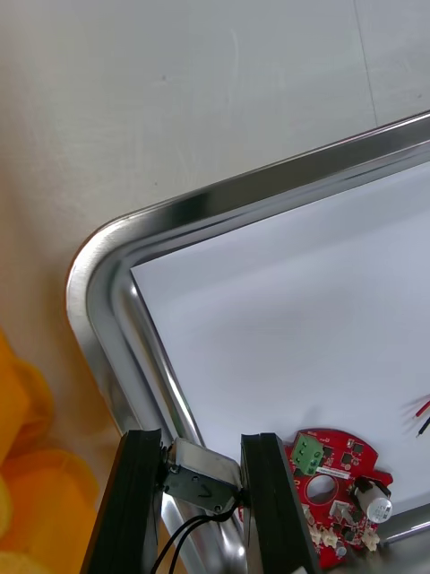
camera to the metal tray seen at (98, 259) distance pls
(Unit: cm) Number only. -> 14.4
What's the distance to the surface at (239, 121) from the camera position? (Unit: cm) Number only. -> 16.2
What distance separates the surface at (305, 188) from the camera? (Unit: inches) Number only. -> 5.7
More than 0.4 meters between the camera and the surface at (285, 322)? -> no
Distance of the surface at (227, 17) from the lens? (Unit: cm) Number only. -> 15.1
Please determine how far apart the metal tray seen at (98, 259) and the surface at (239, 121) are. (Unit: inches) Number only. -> 3.5
